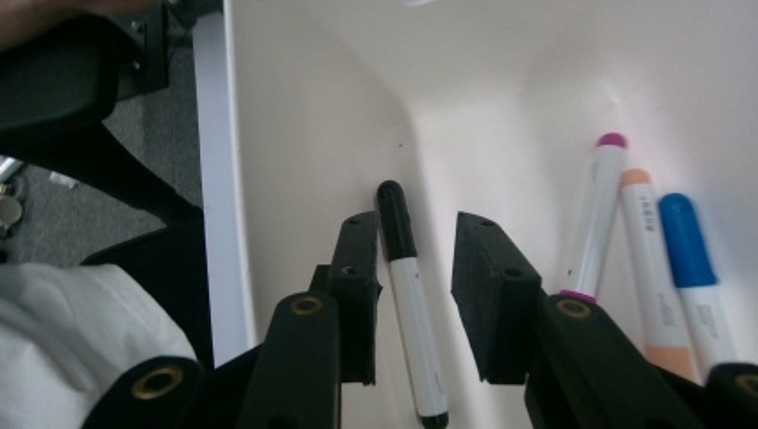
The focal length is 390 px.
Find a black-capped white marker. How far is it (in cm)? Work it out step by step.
Position in the image: (410, 295)
Edges: (395, 308), (425, 302)
Apparent size = √((425 − 395)² + (308 − 302)²) = 31 px
True size ≈ 1.6 cm
Distance = focal length × true size ÷ apparent size = 390 × 1.6 ÷ 31 = 20.1 cm
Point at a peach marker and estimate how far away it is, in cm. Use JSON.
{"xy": [651, 269], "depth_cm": 18.5}
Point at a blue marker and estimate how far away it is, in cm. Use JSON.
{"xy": [692, 260], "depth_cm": 18.2}
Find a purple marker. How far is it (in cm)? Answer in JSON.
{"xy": [597, 210], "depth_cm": 19.6}
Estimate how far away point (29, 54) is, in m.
0.283
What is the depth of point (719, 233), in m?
0.185
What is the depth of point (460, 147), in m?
0.233
